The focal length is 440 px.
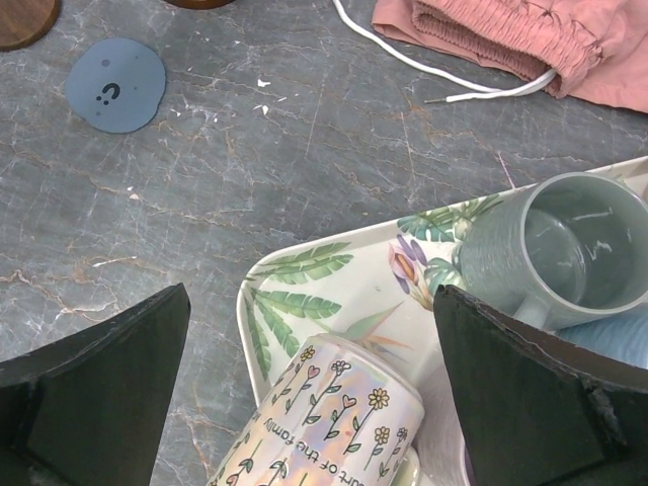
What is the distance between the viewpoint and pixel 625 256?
0.29 meters

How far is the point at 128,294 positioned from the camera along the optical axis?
1.077 feet

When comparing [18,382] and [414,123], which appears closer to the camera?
[18,382]

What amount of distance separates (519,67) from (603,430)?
0.38 metres

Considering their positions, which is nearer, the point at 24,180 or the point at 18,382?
the point at 18,382

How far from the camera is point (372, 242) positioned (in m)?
0.34

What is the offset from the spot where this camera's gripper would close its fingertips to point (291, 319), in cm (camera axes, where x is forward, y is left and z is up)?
(17.9, 2.0, -4.0)

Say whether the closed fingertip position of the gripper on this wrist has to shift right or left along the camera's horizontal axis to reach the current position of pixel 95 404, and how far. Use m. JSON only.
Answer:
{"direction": "left", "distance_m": 0.041}

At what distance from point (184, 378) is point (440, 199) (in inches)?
9.60

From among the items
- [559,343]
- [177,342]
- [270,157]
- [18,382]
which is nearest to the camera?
[18,382]

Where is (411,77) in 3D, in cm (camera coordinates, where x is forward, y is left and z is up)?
(38.5, -7.7, 14.5)

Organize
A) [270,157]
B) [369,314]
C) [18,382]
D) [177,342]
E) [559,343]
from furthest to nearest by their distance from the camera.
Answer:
[270,157] > [369,314] > [177,342] > [559,343] > [18,382]

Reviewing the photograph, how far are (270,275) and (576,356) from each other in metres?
0.27

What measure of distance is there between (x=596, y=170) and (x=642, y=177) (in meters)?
0.05

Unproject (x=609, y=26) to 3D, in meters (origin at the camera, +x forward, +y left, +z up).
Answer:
(0.346, -0.224, 0.170)

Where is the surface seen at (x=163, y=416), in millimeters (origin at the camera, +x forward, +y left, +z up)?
(124, 46, -50)

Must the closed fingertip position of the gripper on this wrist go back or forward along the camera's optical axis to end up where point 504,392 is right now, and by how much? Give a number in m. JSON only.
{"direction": "back", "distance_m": 0.053}

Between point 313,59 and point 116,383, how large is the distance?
1.140 feet

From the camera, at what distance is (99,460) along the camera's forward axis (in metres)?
0.09

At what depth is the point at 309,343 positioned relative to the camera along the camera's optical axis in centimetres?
26.5

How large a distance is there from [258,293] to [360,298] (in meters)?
0.08

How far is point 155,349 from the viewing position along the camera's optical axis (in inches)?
4.58

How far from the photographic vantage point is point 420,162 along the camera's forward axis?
1.207 feet

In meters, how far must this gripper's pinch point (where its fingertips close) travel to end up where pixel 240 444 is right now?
0.14

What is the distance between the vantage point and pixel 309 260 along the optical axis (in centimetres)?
33.8

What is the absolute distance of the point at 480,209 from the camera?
35.0 cm
